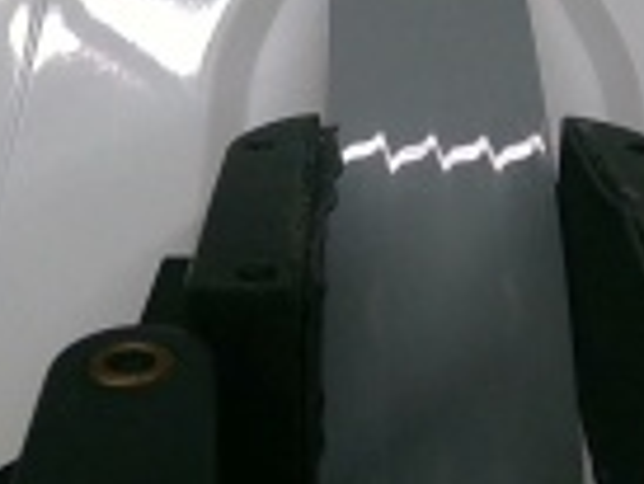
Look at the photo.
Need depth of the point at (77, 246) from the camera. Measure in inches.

The depth is 4.3 inches.

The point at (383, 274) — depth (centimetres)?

9.6 centimetres from the camera.

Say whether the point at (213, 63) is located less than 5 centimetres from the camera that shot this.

No

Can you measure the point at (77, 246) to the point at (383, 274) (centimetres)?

Close to 3.5 centimetres.

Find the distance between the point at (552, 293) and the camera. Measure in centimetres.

About 9.6 centimetres from the camera.

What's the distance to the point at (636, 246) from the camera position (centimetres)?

Looks like 7.9 centimetres.

